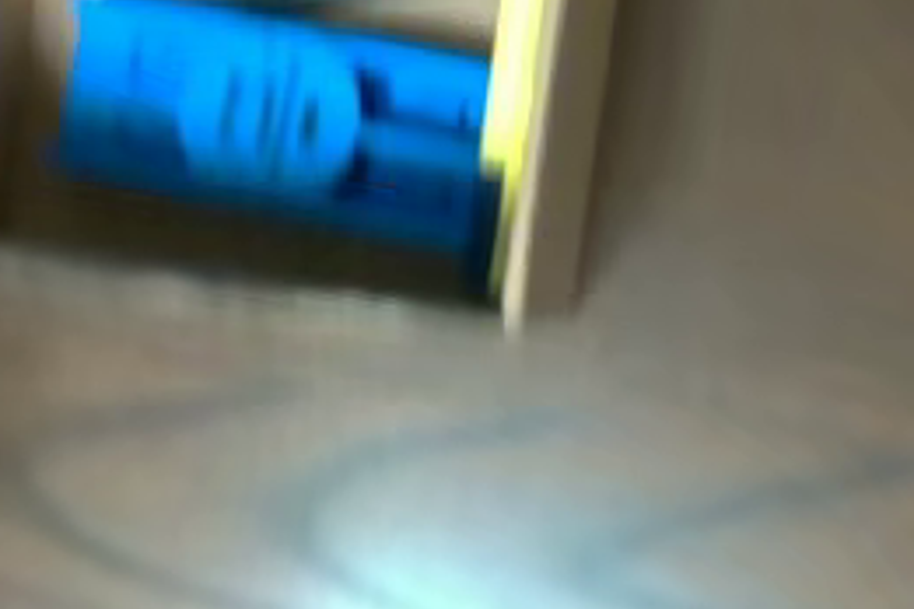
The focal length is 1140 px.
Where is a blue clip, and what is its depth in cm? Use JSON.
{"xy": [306, 120], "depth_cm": 32.7}
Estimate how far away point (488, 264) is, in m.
0.333
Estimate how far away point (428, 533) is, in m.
0.359
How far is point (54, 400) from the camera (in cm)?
36.8
